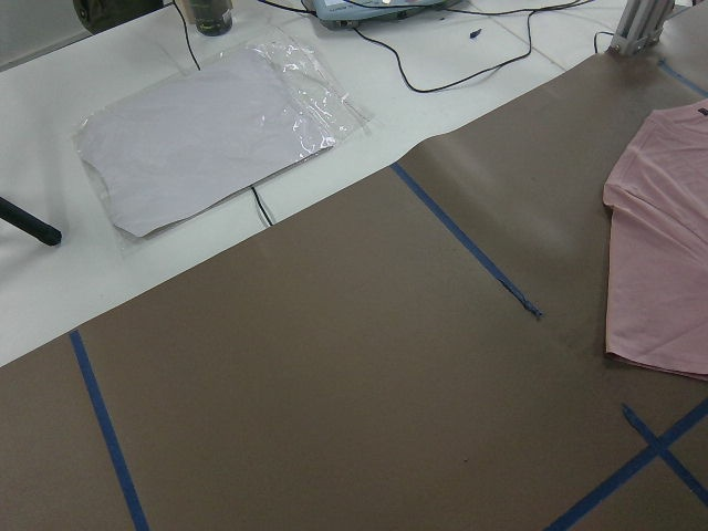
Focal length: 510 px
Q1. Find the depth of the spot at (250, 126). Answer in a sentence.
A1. I'd say 82.3 centimetres.

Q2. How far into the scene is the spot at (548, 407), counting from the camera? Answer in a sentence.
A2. The camera is 46.2 centimetres from the spot at (548, 407).

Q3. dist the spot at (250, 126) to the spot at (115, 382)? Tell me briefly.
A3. Around 47.1 centimetres, point to point.

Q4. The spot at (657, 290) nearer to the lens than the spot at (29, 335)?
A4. yes

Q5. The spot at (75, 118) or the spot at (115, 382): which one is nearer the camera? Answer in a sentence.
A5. The closer one is the spot at (115, 382).

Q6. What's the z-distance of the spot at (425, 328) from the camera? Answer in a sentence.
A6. The spot at (425, 328) sits about 51.1 centimetres away.

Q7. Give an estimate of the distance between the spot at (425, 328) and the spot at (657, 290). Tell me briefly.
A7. 23.7 centimetres

